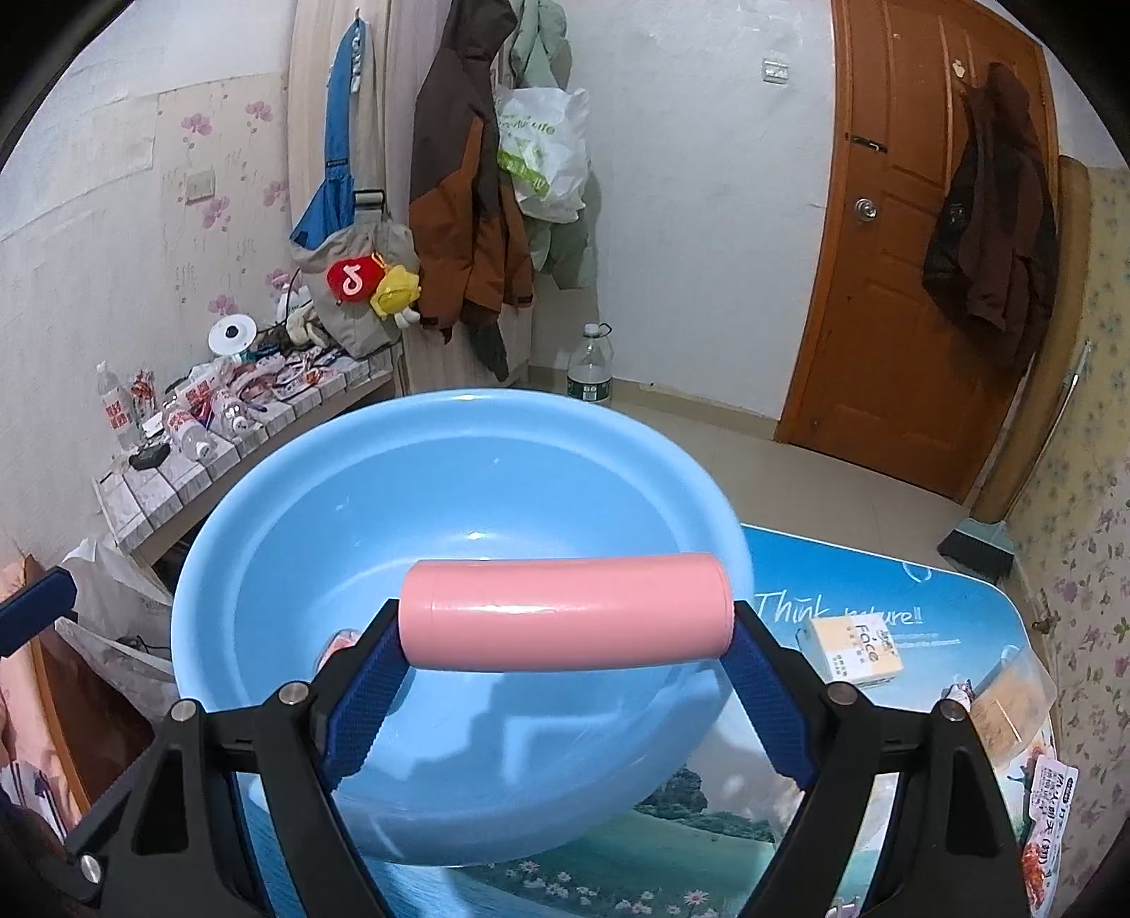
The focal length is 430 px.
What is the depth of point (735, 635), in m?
0.099
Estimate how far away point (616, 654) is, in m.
0.100
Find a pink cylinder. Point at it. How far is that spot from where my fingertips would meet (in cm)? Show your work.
Where the fingertips would meet: at (570, 603), depth ≈ 12.9 cm
Pink cylinder: at (598, 613), depth ≈ 10.1 cm
Ahead = object depth - fingertip depth = 10.1 - 12.9 = -2.8 cm
Right of the fingertips ≈ 0.7 cm
Down from the fingertips ≈ -0.5 cm
Total distance = sqrt(ahead^2 + right^2 + down^2) = sqrt((-2.8)^2 + 0.7^2 + (-0.5)^2) = 2.9 cm
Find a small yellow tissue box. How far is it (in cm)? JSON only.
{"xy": [845, 648], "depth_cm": 20.1}
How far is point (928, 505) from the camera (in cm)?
119.7
